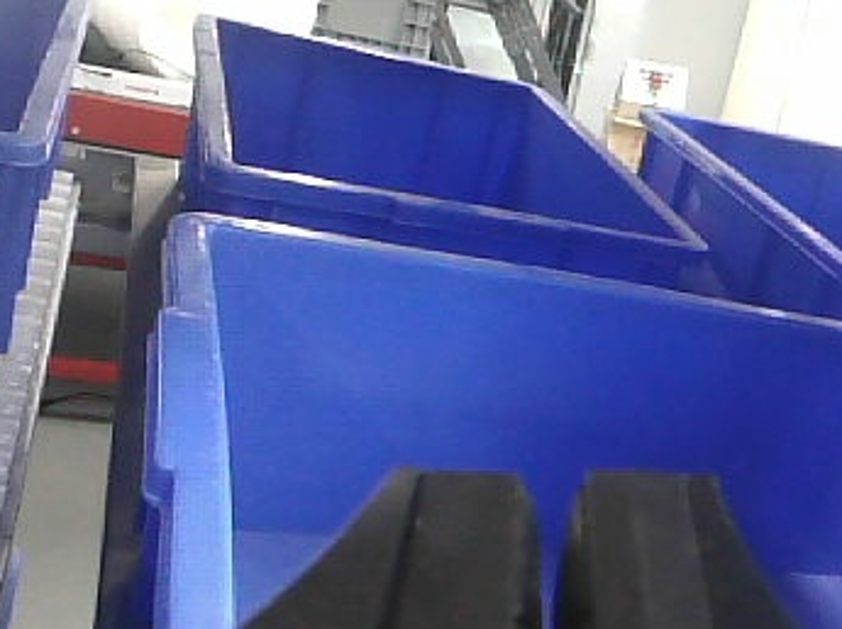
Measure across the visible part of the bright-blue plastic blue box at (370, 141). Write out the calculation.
True size ~ 34.6 cm
Opposite edges: (193, 112), (643, 188)
Size in pixels = sqrt((643 - 193)**2 + (188 - 112)**2) = 456 px
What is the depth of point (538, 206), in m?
1.114
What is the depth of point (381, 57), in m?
1.184
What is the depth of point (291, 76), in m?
1.160
